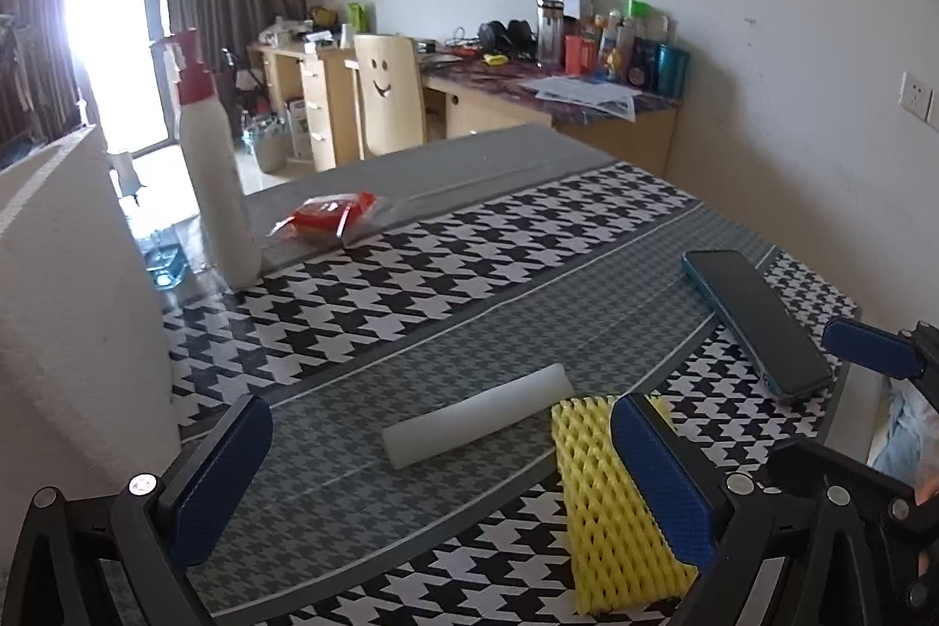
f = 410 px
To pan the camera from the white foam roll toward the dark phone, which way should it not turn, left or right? left
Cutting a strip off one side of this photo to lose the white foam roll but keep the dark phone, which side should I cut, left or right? left
